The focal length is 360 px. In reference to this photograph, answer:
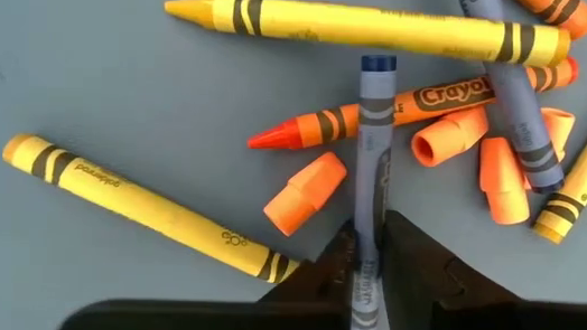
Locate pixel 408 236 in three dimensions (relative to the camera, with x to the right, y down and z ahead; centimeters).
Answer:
(2.7, 1.7, 8.4)

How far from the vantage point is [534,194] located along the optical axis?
106mm

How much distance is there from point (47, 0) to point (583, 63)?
0.14 metres

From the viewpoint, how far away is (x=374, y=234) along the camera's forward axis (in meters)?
0.09

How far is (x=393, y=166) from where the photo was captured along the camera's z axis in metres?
0.10

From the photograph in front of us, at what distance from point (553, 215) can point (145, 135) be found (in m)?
0.12

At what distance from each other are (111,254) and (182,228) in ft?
0.08

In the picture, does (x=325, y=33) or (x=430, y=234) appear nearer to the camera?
(x=325, y=33)

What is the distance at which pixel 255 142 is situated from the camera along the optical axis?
0.09 m

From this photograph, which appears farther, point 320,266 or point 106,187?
point 106,187

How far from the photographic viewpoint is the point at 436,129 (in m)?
0.09

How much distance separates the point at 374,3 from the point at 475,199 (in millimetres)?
64

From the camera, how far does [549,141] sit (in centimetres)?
8.9

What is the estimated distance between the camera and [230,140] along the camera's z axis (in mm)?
99

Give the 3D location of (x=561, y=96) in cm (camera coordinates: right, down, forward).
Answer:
(8.0, -2.0, 10.2)

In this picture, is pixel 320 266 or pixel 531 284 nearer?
pixel 320 266

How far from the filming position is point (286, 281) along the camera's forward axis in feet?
0.21

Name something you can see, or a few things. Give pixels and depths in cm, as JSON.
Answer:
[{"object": "blue-grey crayon", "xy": [372, 151], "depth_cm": 8.5}]
